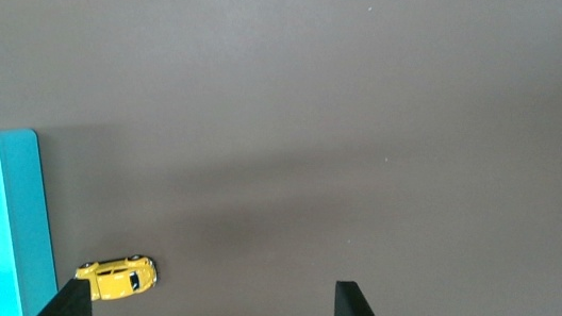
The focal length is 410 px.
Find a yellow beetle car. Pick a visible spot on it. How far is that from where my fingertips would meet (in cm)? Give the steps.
Where the fingertips would meet: at (215, 289), depth ~ 16.4 cm
Yellow beetle car: at (118, 278), depth ~ 52.9 cm
Ahead = object depth - fingertip depth = 52.9 - 16.4 = 36.5 cm
Right of the fingertips ~ -14.8 cm
Down from the fingertips ~ 12.5 cm
Straight-line distance = sqrt(ahead**2 + right**2 + down**2) = sqrt(36.5**2 + (-14.8)**2 + 12.5**2) = 41.3 cm
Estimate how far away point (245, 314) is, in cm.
57.9
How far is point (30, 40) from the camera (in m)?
0.50
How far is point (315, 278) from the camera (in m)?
0.57
